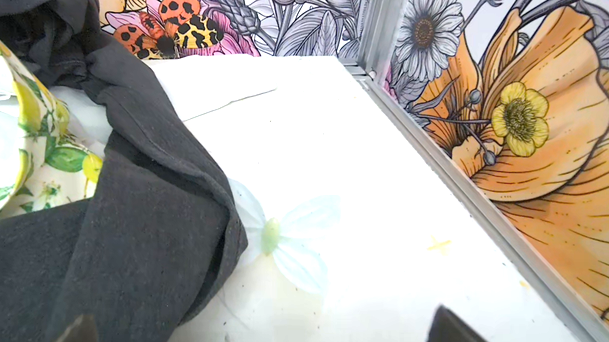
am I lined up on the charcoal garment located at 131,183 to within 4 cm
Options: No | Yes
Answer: No
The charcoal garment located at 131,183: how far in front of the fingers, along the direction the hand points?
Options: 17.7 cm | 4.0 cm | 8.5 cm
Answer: 8.5 cm
